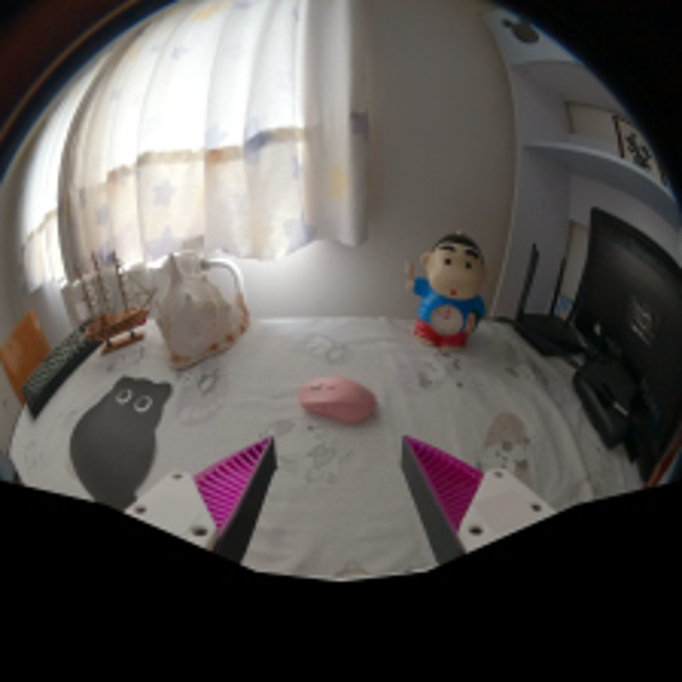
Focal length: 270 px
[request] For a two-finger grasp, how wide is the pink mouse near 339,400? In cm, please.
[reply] roughly 6.1 centimetres
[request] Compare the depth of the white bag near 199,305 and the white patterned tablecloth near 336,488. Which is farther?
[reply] The white bag is further.
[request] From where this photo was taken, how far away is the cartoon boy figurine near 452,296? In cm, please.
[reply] Maybe 44.0 centimetres.
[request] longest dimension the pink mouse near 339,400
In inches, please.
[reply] It measures roughly 4.2 inches.
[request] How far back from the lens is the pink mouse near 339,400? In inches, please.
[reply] Around 14.1 inches.
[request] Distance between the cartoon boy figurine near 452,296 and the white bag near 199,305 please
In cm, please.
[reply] 44.7 centimetres or so.
